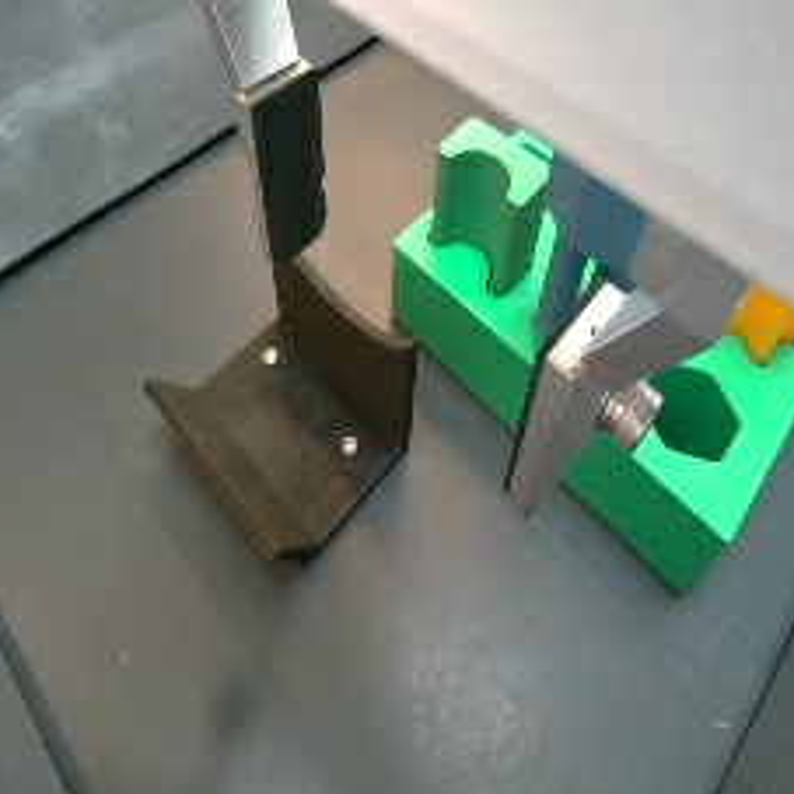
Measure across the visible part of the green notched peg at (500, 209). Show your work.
Physical span ≈ 6.4 cm
Edges: (434, 198), (541, 216)
Span in pixels = √((541 − 434)² + (216 − 198)²) = 109 px
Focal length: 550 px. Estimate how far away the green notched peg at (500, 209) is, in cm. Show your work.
Depth = focal length × physical span / span in pixels = 550 × 6.4 / 109 = 32.3 cm
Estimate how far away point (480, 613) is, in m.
0.301
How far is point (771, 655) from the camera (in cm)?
29.0
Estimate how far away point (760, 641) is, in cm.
29.4
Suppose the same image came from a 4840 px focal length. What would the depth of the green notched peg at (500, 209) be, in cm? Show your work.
Depth = focal length × physical span / span in pixels = 4840 × 6.4 / 109 = 284.2 cm
